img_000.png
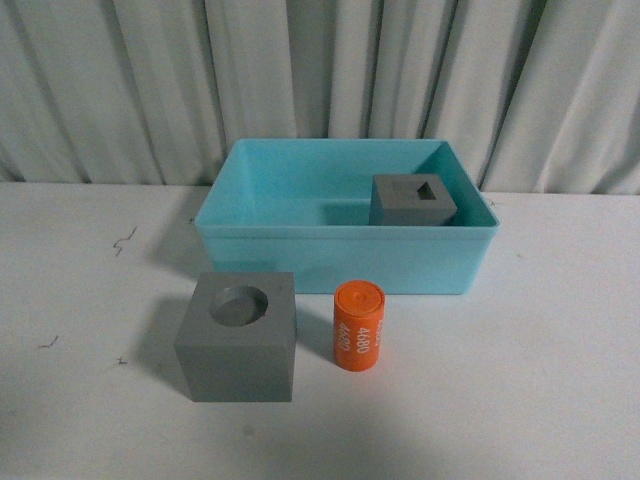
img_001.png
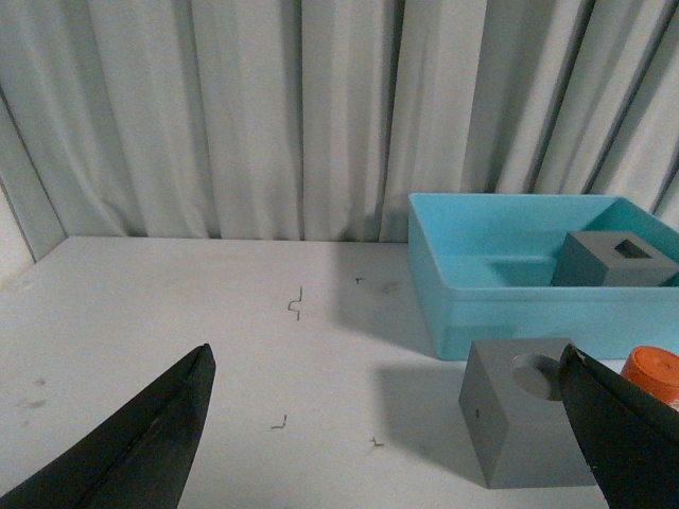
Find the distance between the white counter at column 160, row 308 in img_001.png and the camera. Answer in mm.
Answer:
536 mm.
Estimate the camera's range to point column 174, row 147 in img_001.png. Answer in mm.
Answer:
Close to 590 mm.
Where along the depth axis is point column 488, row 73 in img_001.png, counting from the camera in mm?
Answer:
Maybe 553 mm.
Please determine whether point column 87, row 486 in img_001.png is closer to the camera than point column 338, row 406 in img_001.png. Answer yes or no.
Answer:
Yes.
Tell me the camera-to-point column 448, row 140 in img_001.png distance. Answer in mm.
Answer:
Somewhere near 581 mm.
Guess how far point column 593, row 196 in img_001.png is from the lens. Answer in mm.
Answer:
It's 610 mm away.
